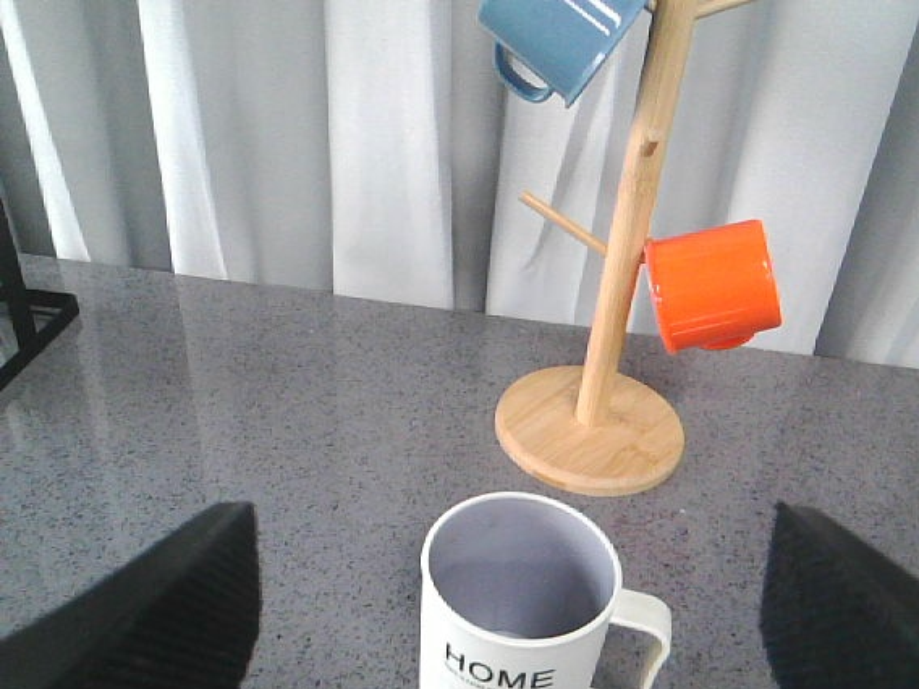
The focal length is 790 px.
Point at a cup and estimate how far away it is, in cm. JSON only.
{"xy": [523, 594], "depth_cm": 39.2}
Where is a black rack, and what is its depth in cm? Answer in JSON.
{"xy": [29, 306], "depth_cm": 55.8}
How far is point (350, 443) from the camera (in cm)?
52.8
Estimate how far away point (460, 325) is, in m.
0.66
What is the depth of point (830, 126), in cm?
56.1
